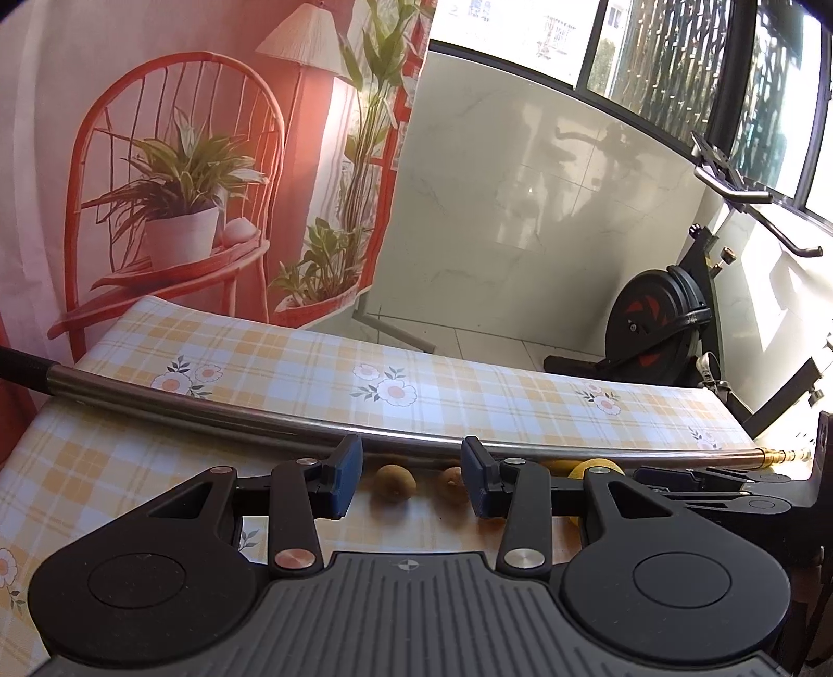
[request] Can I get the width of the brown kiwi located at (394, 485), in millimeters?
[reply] 29 mm
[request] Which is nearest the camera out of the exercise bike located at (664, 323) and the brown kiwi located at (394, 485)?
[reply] The brown kiwi
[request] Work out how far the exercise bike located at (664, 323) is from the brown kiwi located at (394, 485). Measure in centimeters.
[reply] 120.1 cm
